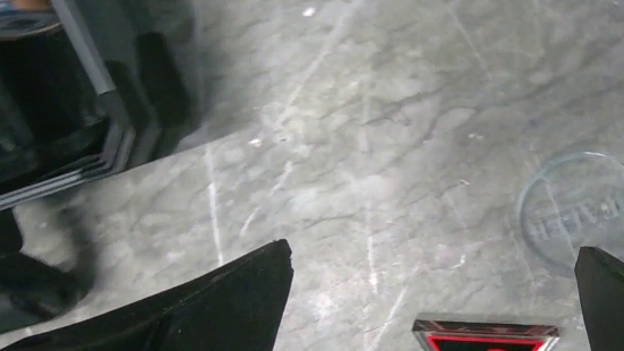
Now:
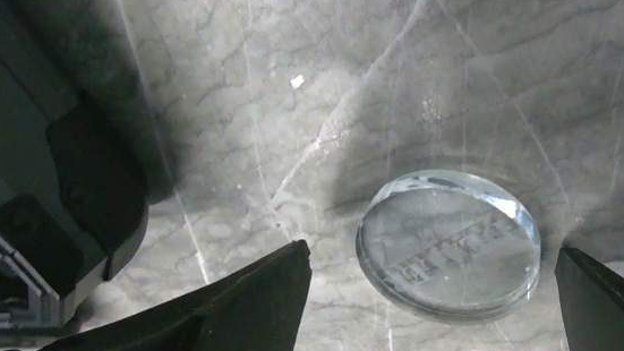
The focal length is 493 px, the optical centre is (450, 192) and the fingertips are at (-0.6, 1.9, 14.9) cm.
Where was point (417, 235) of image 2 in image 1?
[392, 119]
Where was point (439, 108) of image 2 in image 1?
[401, 18]
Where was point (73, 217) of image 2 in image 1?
[147, 92]
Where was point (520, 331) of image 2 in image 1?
[473, 214]
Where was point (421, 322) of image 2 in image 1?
[396, 221]
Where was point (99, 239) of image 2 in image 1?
[159, 116]
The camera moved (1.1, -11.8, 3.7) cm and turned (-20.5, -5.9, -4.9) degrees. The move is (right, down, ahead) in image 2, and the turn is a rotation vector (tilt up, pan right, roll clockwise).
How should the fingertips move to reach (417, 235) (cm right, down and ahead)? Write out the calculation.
In image 1: (392, 119)
Lens distortion: small
Without the rotation = (392, 119) rotated by (20.5, 5.9, 4.9) degrees = (455, -82)
Parallax in y = -82 − 235 = -317 px
Pixels from centre = -82 − 192 = -274 px
Depth = (focal length × move down − pixels from centre × move ahead) ÷ parallax = (493 × (-11.8) − (-274) × 3.7) ÷ (-317) = (-5817.4 − (-1013.8)) ÷ (-317) = -4803.6 ÷ (-317) = 15.2 cm
Right of the camera = (x − centre x) × depth ÷ focal length = (417 − 450) × 15.2 ÷ 493 = -1.0 cm
Down from the camera = (y − centre y) × depth ÷ focal length = (235 − 192) × 15.2 ÷ 493 = 1.3 cm
Offset = (right, down, depth) − fingertips = (-1.0, 1.3, 15.2) − (-0.6, 1.9, 14.9) = (-0.4, -0.6, 0.3) cm
Is that point where the fingertips would close? maybe
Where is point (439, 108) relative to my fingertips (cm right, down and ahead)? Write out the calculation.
In image 1: (401, 18)
Lens distortion: small
Without the rotation = (401, 18) rotated by (20.5, 5.9, 4.9) degrees = (474, -222)
Parallax in y = -222 − 108 = -330 px
Pixels from centre = -222 − 192 = -414 px
Depth = (focal length × move down − pixels from centre × move ahead) ÷ parallax = (493 × (-11.8) − (-414) × 3.7) ÷ (-330) = (-5817.4 − (-1531.8)) ÷ (-330) = -4285.6 ÷ (-330) = 13.0 cm
Right of the camera = (x − centre x) × depth ÷ focal length = (439 − 450) × 13.0 ÷ 493 = -0.3 cm
Down from the camera = (y − centre y) × depth ÷ focal length = (108 − 192) × 13.0 ÷ 493 = -2.2 cm
Offset = (right, down, depth) − fingertips = (-0.3, -2.2, 13.0) − (-0.6, 1.9, 14.9) = (0.3, -4.1, -1.9) cm
Is that point where the fingertips would close? no
